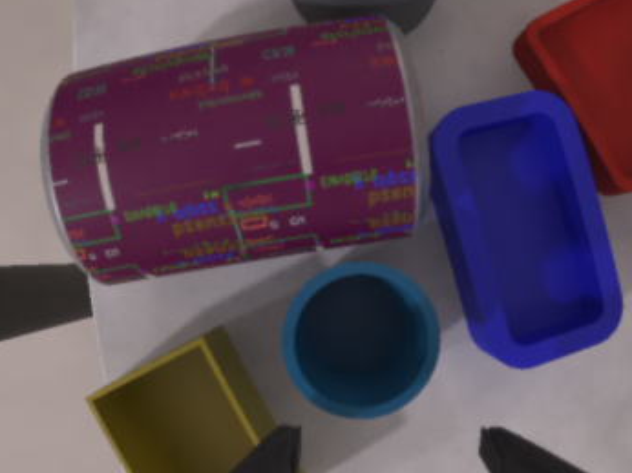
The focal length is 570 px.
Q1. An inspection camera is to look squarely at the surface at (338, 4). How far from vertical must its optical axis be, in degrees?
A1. 89

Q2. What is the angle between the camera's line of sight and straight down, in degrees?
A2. 2

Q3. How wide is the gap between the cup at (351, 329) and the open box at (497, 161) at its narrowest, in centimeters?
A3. 2

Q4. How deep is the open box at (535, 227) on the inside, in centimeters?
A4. 2

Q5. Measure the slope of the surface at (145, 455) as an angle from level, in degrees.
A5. 90

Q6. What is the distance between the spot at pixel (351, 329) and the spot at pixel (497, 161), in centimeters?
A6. 9

